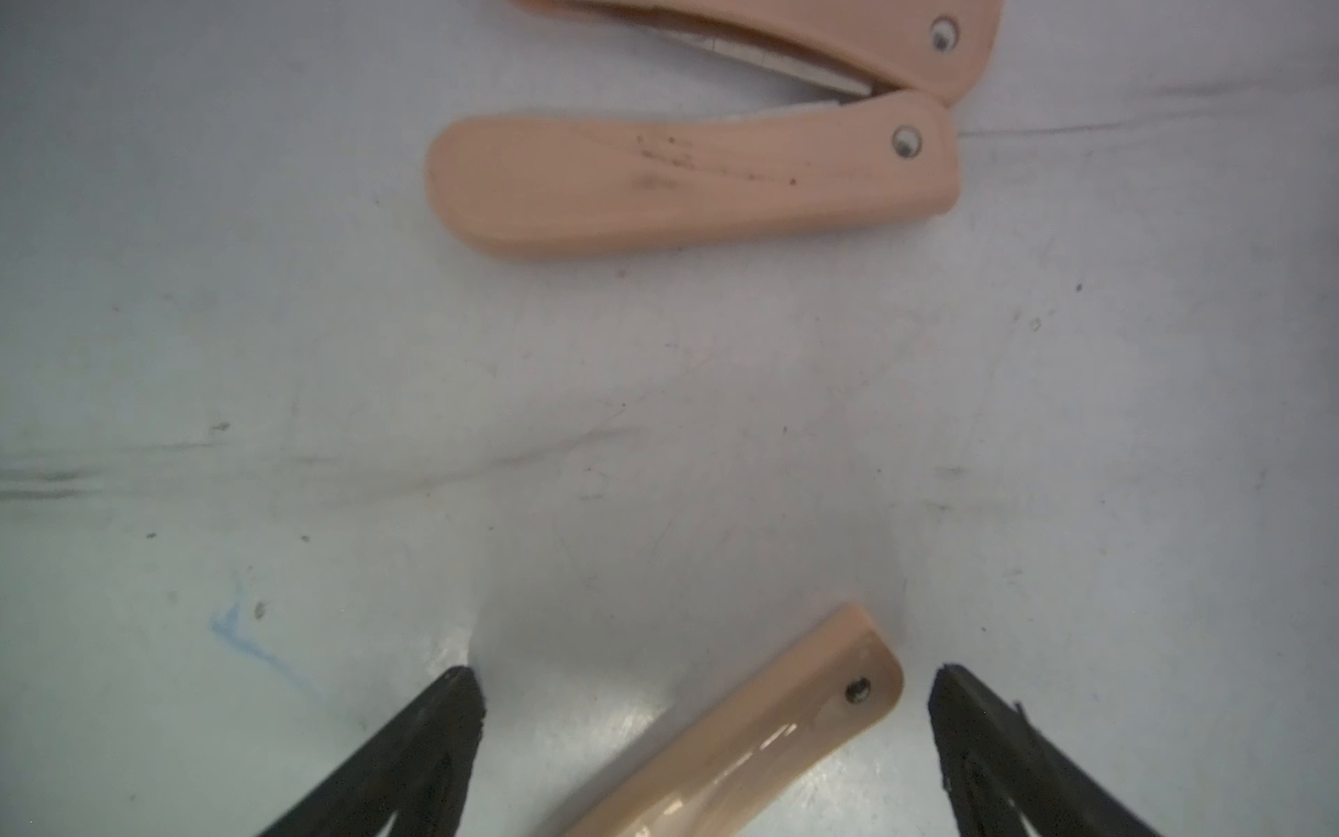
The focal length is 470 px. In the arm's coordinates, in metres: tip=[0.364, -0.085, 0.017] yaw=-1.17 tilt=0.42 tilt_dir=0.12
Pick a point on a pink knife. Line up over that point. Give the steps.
Pink knife: pixel (761, 738)
Going straight down, the gripper lands at: (691, 676)
Error right in the picture ≈ 0.014 m
Error up in the picture ≈ -0.013 m
Picture right, in the arm's axes = (cos(yaw), sin(yaw)) = (cos(-1.17), sin(-1.17)) = (0.390, -0.921)
Picture up, in the arm's axes = (-sin(yaw), cos(yaw)) = (0.921, 0.390)
Move = error right * picture right + error up * picture up = 0.014 * (0.390, -0.921) + (-0.013) * (0.921, 0.390) = (-0.007, -0.018) m
Target = tip + move = (0.364, -0.085) + (-0.007, -0.018) = (0.357, -0.103) m
Distance to move = sqrt((-0.007)^2 + (-0.018)^2) = 0.019 m
Lined up before moving (within 0.02 m)? 0.019 < 0.02, so yes
